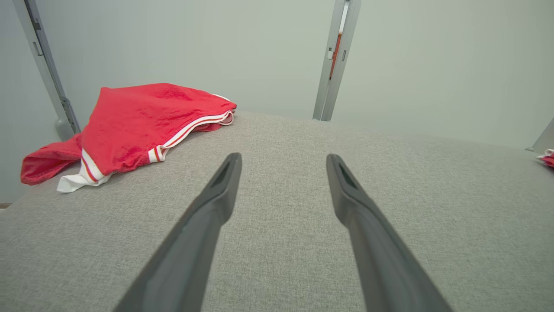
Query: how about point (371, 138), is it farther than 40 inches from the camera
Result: No.
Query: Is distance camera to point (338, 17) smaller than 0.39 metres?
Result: No.
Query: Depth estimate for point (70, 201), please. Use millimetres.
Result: Estimated at 233 millimetres.
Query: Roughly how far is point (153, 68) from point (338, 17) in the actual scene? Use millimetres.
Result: I get 671 millimetres.
